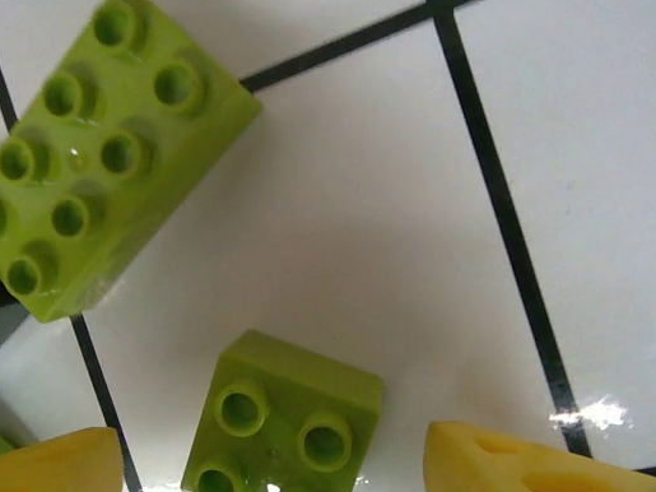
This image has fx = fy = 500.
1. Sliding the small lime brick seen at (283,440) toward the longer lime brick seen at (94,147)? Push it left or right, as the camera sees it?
Left.
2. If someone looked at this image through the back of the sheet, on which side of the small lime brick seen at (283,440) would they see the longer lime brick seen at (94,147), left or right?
Right.
